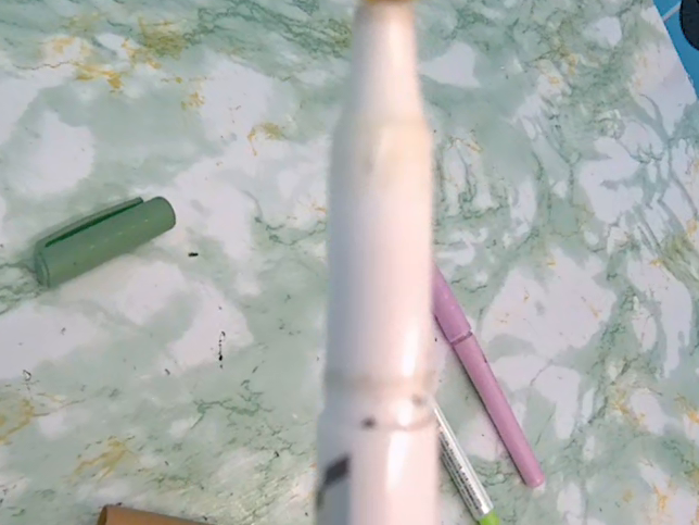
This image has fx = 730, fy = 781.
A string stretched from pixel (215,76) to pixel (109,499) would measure 18.8 centimetres.
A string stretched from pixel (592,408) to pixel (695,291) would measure 17.7 centimetres.
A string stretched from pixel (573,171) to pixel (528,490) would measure 22.4 centimetres.
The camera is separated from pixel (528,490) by 36.1 centimetres.
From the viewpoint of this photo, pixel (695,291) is 53.7 centimetres away.
